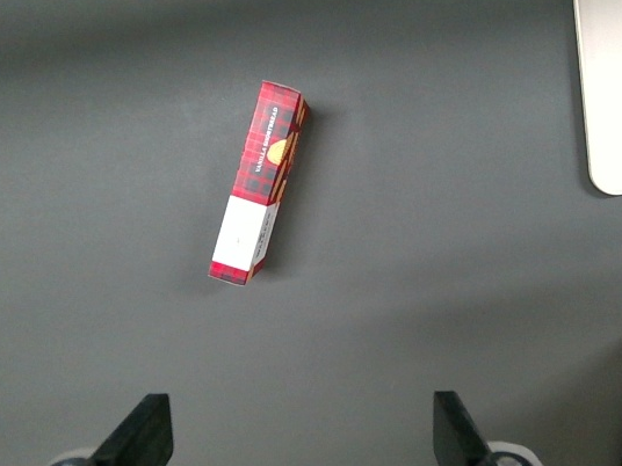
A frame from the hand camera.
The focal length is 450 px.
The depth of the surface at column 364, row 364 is 56.3 centimeters.
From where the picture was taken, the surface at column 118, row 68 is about 54.0 centimeters away.
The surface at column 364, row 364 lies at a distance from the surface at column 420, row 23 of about 41.1 centimeters.
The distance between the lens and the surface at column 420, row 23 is 51.0 centimeters.
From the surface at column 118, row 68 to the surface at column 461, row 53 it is 39.6 centimeters.
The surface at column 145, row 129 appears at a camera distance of 54.6 centimeters.
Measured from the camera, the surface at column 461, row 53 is 51.1 centimeters away.
